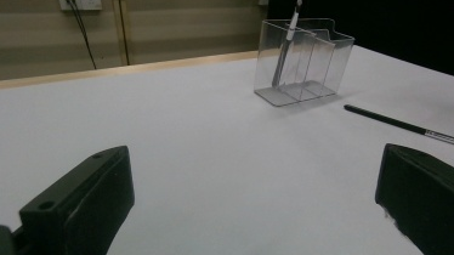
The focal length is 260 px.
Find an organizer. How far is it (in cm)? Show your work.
Location: (307, 75)
Endpoints: (298, 101), (309, 19)
Span in pixels = √((309 − 298)² + (101 − 19)²) = 83 px
Actual span ≈ 12.2 cm
Depth = focal length × actual span / span in pixels = 260 × 12.2 / 83 = 38.2 cm
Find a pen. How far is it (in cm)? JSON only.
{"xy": [424, 131], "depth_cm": 32.9}
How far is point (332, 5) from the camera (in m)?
1.27
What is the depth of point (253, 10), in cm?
172.1
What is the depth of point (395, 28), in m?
1.03
